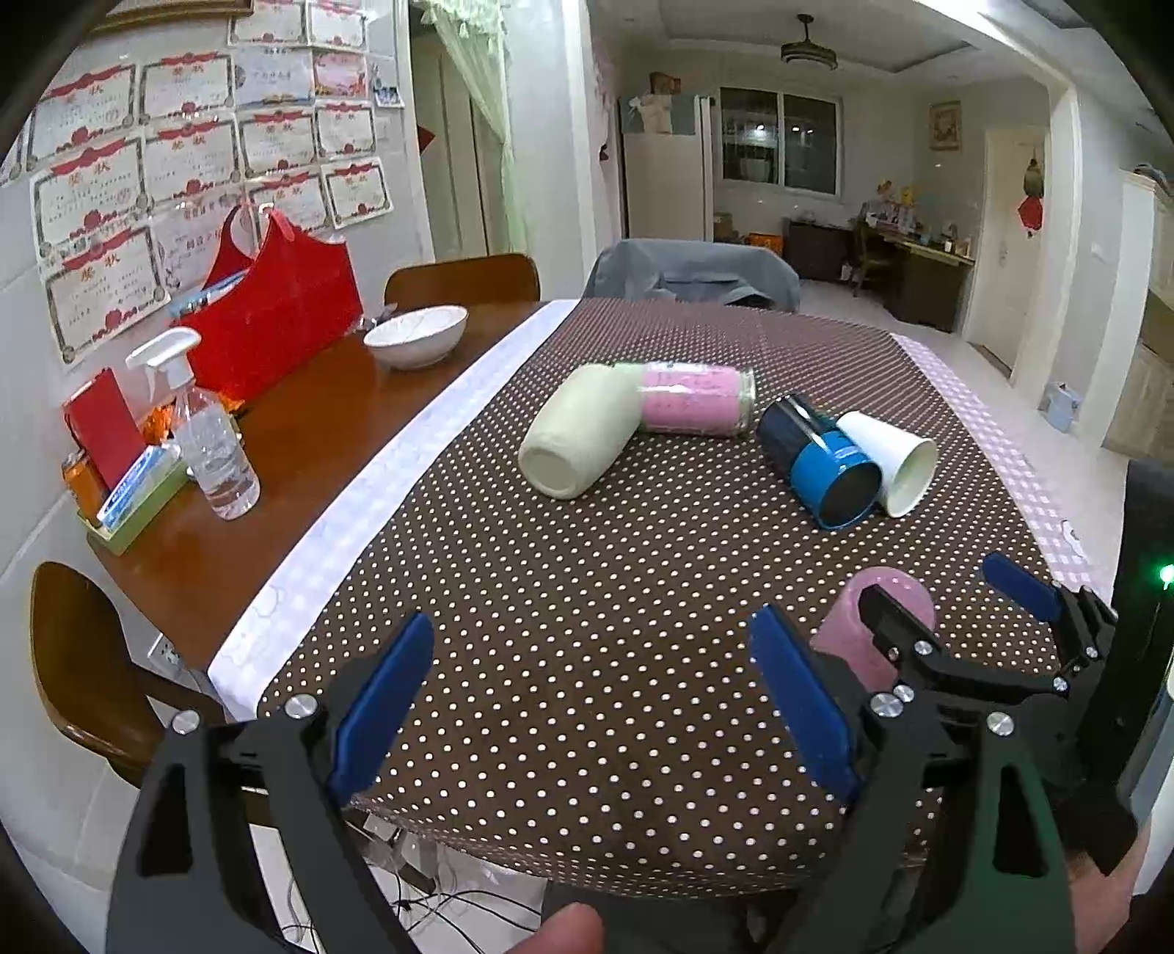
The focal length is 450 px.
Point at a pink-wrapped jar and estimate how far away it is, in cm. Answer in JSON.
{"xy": [687, 398], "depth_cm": 39.0}
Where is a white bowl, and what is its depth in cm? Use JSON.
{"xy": [401, 346], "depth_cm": 57.6}
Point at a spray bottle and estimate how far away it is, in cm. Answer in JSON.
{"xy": [213, 478], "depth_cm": 35.4}
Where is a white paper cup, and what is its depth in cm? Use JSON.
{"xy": [902, 448], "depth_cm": 29.3}
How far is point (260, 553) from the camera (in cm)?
33.6
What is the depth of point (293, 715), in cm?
6.4
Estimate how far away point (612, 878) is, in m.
0.18
